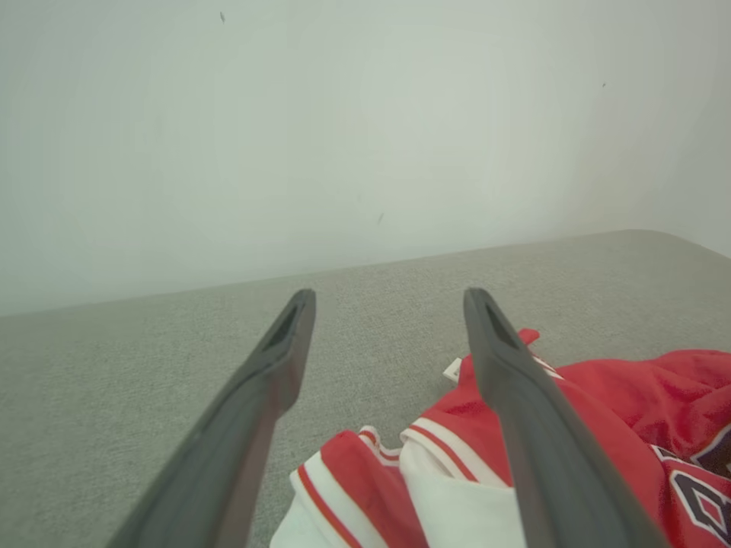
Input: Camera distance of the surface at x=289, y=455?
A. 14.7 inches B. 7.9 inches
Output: B. 7.9 inches
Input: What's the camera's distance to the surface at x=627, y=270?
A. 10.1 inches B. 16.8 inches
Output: B. 16.8 inches
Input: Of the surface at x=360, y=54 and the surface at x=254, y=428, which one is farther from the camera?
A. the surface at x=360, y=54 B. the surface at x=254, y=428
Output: A. the surface at x=360, y=54
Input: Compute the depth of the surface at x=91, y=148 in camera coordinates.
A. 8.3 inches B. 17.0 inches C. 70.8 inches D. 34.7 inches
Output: B. 17.0 inches
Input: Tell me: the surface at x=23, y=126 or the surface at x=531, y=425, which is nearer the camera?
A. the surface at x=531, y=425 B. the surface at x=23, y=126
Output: A. the surface at x=531, y=425
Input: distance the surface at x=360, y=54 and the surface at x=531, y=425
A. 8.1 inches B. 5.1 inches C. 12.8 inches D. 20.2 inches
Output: D. 20.2 inches
